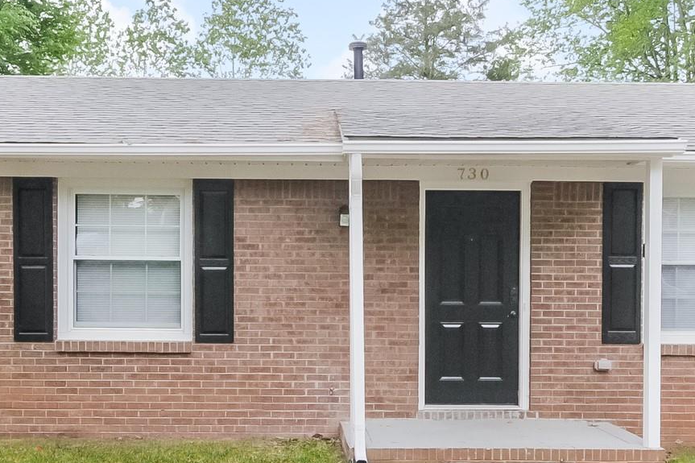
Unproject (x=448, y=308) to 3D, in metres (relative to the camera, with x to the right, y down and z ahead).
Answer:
(0.88, 0.70, 6.41)

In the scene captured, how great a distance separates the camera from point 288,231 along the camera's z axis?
20.0ft

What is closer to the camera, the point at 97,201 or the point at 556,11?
the point at 97,201

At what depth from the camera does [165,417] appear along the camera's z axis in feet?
19.6

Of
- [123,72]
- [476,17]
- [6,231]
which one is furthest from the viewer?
[476,17]

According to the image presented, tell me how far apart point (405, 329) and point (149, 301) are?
2332mm

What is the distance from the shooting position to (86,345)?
5.82 meters

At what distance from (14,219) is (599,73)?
19331 mm

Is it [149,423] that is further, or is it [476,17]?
[476,17]

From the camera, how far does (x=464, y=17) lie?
28.8 meters

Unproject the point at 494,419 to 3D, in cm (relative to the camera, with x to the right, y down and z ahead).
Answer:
(126, 167, 631)

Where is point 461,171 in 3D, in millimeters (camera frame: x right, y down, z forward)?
(976, -542, 6248)

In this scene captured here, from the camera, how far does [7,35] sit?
13.1m

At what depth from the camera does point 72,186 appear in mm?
5861

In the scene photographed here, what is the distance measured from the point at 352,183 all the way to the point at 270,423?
2325 millimetres

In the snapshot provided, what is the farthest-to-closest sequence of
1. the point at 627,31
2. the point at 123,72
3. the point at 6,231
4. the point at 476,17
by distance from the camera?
the point at 476,17
the point at 123,72
the point at 627,31
the point at 6,231

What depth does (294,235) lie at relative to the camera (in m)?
6.11

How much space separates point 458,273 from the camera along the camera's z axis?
21.1 ft

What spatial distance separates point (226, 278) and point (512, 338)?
2680 mm

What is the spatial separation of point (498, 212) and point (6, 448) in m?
4.74

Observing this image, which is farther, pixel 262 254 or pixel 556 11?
pixel 556 11

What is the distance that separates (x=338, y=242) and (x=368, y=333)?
2.82ft

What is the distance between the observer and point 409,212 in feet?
20.5
